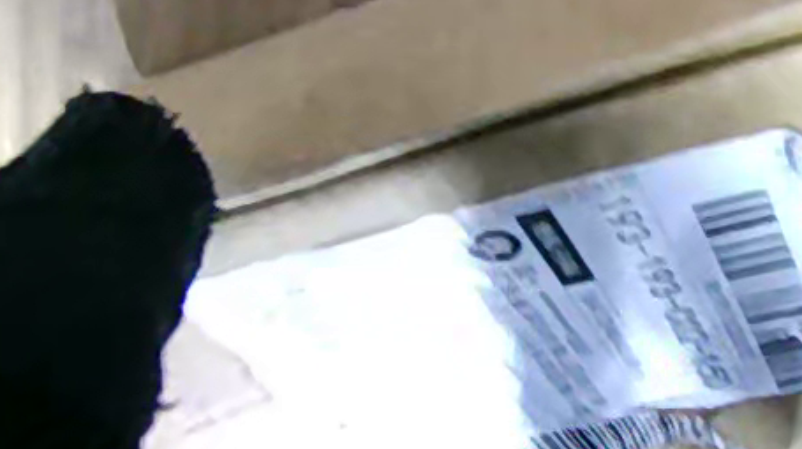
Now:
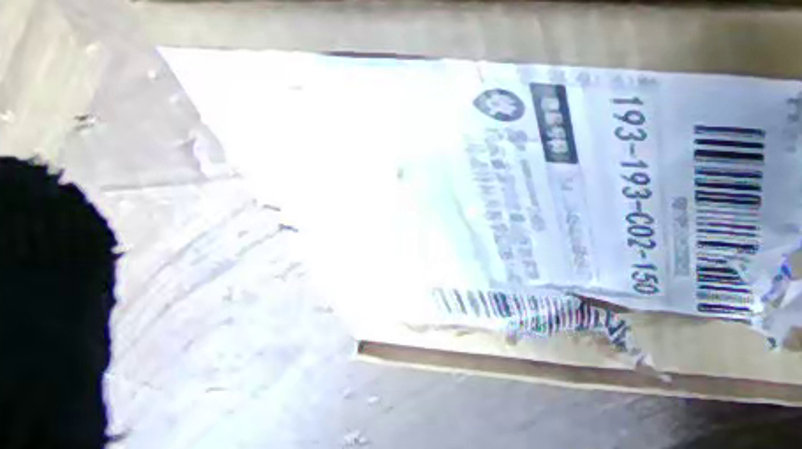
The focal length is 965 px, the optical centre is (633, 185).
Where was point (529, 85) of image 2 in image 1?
[515, 218]
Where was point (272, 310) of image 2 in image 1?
out of view
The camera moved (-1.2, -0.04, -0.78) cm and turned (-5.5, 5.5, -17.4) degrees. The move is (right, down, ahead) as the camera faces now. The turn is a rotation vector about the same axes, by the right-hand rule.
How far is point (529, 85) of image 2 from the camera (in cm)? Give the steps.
Same point in image 1: (515, 218)
Lens distortion: small
With the camera's turn undone = (515, 218) rotated by (5.5, -5.5, 17.4) degrees = (430, 75)
Disparity in x = 430 - 529 = -99 px
Pixels from centre = 430 - 633 = -203 px
Depth = (focal length * move right - pixels from centre * move ahead) / disparity = (965 * (-1.2) - (-203) * (-0.78)) / (-99) = (-1158 - 158.34) / (-99) = -1316.34 / (-99) = 13.3 cm
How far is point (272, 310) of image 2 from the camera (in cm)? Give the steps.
Same point in image 1: out of view, so can't triangulate
Depth by eye ~ 26.9 cm
